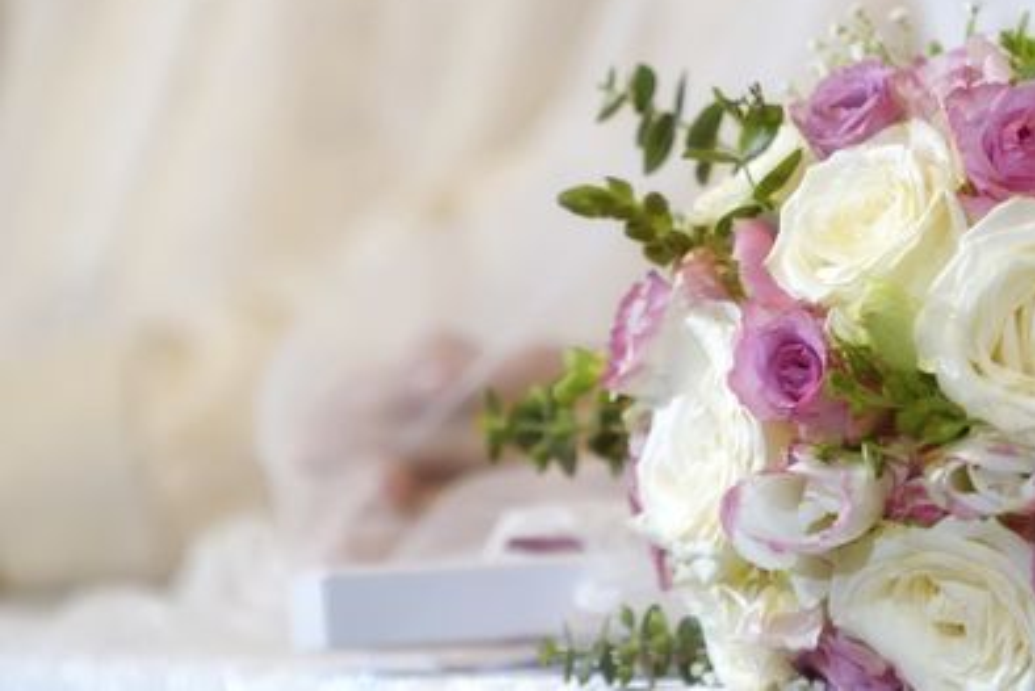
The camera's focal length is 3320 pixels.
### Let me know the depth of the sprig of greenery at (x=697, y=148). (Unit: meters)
Looks like 0.999 m.

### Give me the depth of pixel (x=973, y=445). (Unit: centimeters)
Depth: 86.7 cm.

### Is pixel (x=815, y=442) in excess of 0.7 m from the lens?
Yes.

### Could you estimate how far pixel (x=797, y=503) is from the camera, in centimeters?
Close to 88.9 cm.

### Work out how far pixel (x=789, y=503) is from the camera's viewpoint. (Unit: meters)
Its depth is about 0.888 m.

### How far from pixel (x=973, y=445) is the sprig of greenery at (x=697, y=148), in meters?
Approximately 0.171 m.

